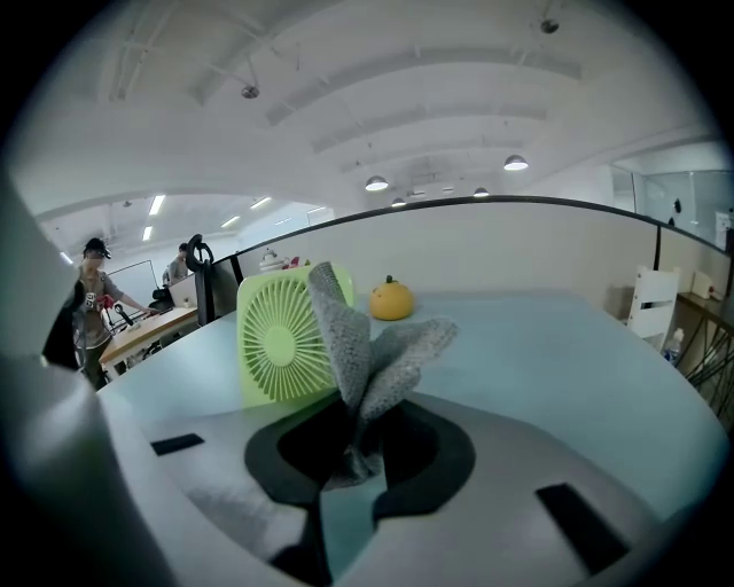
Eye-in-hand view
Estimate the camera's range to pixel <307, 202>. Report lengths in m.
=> It's 3.459 m away.
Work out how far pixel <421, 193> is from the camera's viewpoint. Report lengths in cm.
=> Somewhere near 500.8 cm.
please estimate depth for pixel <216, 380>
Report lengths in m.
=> It's roughly 0.223 m from the lens.
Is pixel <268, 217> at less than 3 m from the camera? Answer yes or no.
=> no
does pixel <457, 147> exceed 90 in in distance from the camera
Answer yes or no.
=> yes
